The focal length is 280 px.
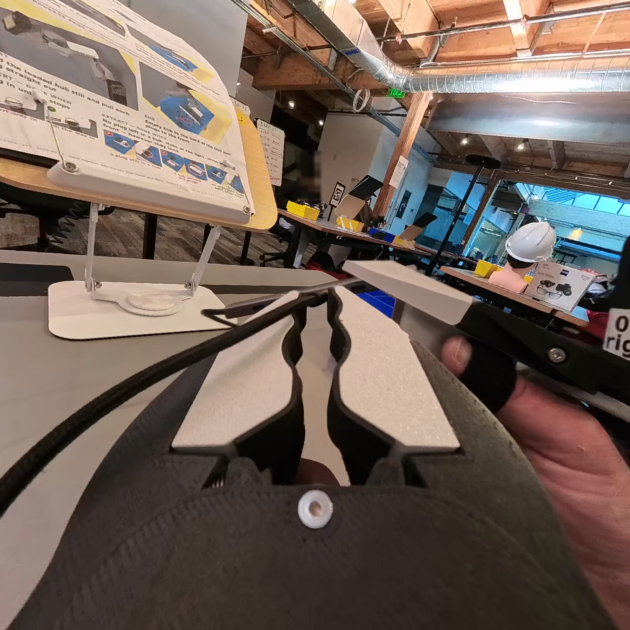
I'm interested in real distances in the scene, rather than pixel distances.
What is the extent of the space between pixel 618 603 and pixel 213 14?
215.64 inches

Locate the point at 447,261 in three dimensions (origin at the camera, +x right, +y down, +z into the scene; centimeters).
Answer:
(237.4, -95.1, 494.8)

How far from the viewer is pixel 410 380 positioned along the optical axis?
79 millimetres

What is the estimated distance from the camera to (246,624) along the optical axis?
0.037m

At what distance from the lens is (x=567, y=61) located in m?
2.735

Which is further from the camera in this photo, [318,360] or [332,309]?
[318,360]

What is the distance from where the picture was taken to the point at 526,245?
4.908ft

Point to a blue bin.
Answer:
(380, 303)

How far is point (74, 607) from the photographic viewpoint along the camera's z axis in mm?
39

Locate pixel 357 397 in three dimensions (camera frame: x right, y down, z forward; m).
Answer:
(0.012, 0.022, 0.074)

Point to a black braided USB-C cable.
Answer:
(136, 387)

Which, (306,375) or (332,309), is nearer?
(332,309)

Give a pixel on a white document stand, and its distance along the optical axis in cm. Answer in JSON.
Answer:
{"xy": [129, 311], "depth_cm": 38.9}

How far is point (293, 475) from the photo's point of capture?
0.230 meters

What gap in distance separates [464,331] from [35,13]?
52.0 centimetres

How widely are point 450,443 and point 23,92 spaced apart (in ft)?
1.489

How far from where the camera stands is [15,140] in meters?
0.257

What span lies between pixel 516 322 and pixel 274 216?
413mm

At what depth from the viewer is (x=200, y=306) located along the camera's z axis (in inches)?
18.47

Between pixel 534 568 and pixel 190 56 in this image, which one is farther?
pixel 190 56

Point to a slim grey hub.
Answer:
(253, 306)
